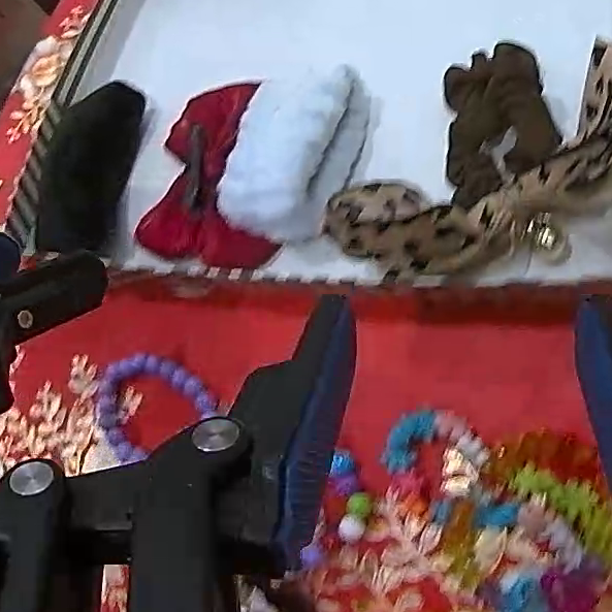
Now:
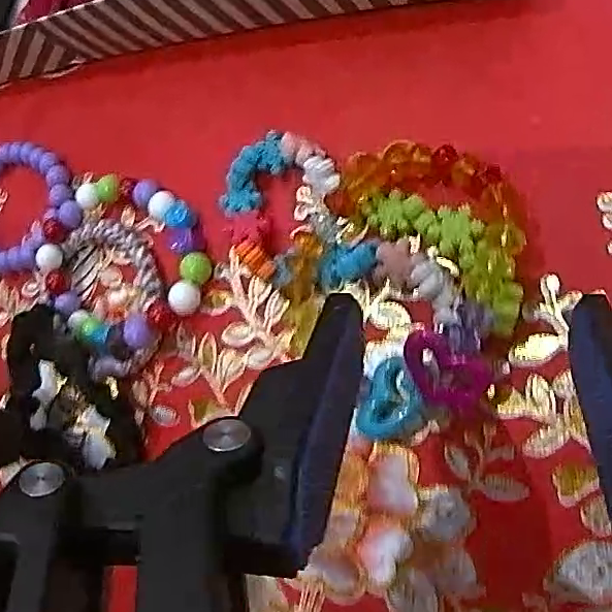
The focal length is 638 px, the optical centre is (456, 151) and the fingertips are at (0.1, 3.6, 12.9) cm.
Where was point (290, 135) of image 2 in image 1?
[444, 413]
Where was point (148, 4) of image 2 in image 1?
[307, 287]
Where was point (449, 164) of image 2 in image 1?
[574, 449]
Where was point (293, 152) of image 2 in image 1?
[448, 429]
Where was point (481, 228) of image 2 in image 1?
[597, 500]
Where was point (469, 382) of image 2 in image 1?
[577, 592]
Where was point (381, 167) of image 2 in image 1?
[521, 447]
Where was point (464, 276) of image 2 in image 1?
[586, 535]
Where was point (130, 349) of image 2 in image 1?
[303, 564]
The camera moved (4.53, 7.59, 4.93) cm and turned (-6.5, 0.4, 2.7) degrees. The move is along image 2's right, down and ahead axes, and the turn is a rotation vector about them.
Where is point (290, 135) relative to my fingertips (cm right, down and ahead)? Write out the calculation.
Match in image 1: (444, 413)
Lens distortion: too large to triangulate
Estimated depth ≈ 17.7 cm
Right of the camera = (x - centre x) × depth / focal length = (290 - 456) × 17.7 / 638 = -4.6 cm
Down from the camera = (y - centre y) × depth / focal length = (135 - 151) × 17.7 / 638 = -0.4 cm
From the fingertips = (right, down, depth) - fingertips = (-4.6, -0.4, 17.7) - (0.1, 3.6, 12.9) = (-4.7, -4.0, 4.8) cm
Between the fingers? no
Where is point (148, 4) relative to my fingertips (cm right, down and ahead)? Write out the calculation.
Match in image 1: (307, 287)
Lens distortion: too large to triangulate
Estimated depth ≈ 18.9 cm
Right of the camera ≈ -10.2 cm
Down from the camera ≈ -4.8 cm
From the fingertips = (right, down, depth) - fingertips = (-10.2, -4.8, 18.9) - (0.1, 3.6, 12.9) = (-10.3, -8.4, 6.0) cm
Between the fingers? no
